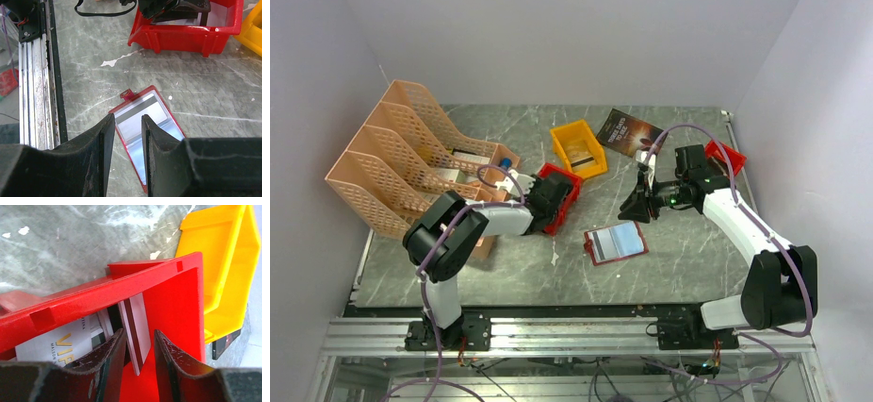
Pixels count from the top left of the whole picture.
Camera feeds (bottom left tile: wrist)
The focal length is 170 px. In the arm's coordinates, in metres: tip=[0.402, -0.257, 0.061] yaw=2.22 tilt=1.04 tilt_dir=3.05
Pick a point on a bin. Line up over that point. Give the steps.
Bin: pixel (88, 300)
Where the gripper would land: (142, 334)
Gap right in the picture: about -0.066 m
Gap up in the picture: about 0.036 m
Picture right, in the arm's axes = (cos(yaw), sin(yaw)) = (cos(2.22), sin(2.22)) = (-0.605, 0.797)
Picture up, in the arm's axes = (-sin(yaw), cos(yaw)) = (-0.797, -0.605)
Move = gap right * picture right + gap up * picture up = -0.066 * (-0.605, 0.797) + 0.036 * (-0.797, -0.605) = (0.011, -0.074) m
Target = tip + move = (0.402, -0.257) + (0.011, -0.074) = (0.413, -0.331) m
Distance to move = sqrt(0.011^2 + (-0.074)^2) = 0.075 m
Lined up already (within 0.02 m)? 0.075 >= 0.02, so no
